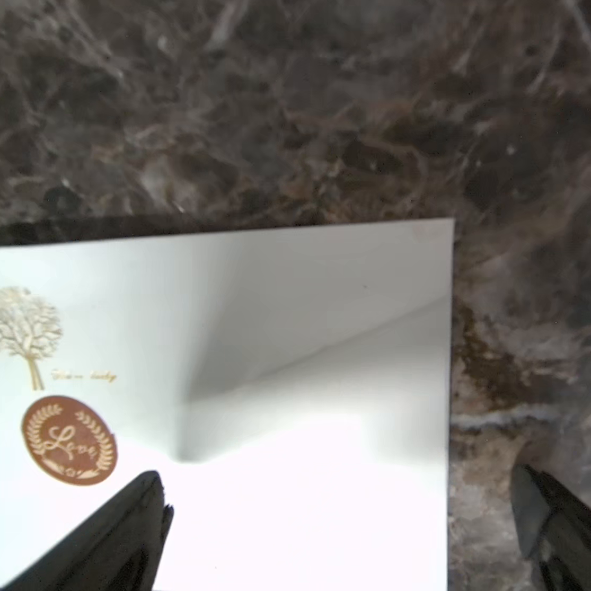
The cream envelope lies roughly 4.1cm from the fingertips.
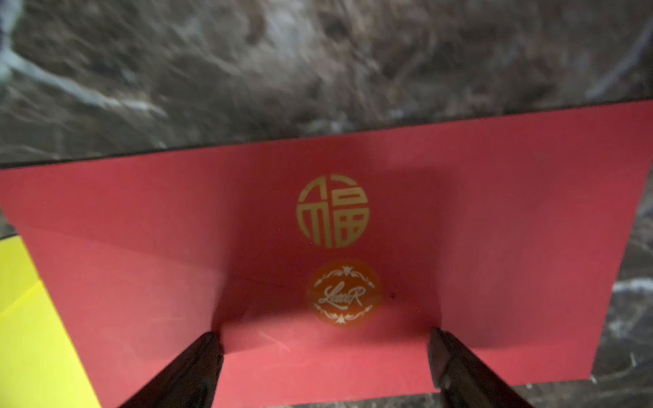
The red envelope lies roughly 7.5cm from the fingertips.
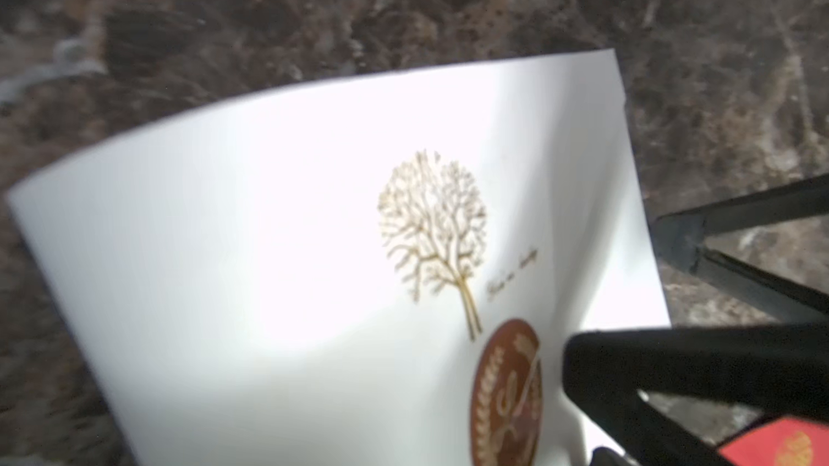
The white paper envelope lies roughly 6.9cm from the fingertips.
